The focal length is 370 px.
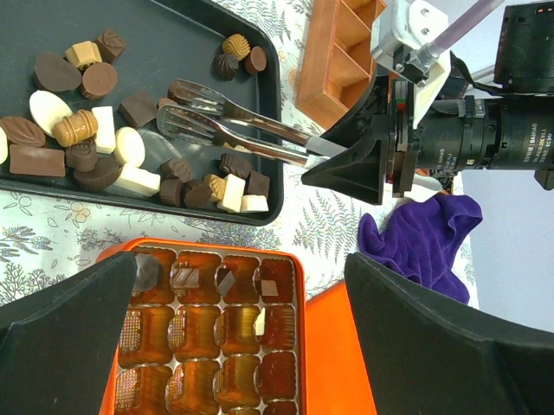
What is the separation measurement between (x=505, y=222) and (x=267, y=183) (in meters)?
0.648

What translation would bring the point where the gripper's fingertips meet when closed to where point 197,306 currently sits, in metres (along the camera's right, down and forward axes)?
(-0.051, 0.062, 0.154)

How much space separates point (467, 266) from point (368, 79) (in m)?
0.455

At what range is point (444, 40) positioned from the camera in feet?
0.735

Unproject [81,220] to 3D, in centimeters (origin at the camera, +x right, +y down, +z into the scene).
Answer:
(-15.7, 1.1, 28.6)

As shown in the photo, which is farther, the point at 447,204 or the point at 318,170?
the point at 447,204

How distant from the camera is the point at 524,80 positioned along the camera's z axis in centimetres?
27.9

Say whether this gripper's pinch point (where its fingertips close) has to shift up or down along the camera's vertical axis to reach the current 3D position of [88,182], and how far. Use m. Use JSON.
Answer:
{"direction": "up", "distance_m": 0.040}

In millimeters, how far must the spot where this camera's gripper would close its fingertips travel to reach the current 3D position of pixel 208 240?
224

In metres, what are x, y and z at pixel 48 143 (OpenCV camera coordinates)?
(-0.178, -0.050, 0.275)

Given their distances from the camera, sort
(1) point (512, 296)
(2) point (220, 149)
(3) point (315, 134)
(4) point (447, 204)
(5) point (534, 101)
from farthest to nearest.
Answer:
(1) point (512, 296) > (4) point (447, 204) > (3) point (315, 134) > (2) point (220, 149) > (5) point (534, 101)

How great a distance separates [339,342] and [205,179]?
0.260 meters

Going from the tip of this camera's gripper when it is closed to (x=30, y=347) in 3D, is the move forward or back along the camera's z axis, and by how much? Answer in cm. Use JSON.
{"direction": "back", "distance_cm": 7.6}

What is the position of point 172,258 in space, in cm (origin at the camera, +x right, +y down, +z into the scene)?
(-8.3, 4.1, 28.9)

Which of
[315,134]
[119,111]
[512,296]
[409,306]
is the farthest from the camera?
[512,296]

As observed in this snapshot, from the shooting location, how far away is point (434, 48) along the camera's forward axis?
228 millimetres

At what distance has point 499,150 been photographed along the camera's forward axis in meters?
0.292

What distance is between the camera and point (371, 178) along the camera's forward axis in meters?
0.340

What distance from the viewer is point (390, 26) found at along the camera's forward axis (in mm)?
242

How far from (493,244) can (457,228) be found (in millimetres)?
259

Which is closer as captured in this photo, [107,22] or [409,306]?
[409,306]

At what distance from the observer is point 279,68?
451mm

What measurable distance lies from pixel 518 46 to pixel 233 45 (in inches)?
10.60

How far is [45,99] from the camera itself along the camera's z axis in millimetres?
269

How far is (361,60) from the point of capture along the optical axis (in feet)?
1.898

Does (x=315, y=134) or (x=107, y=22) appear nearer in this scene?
(x=107, y=22)
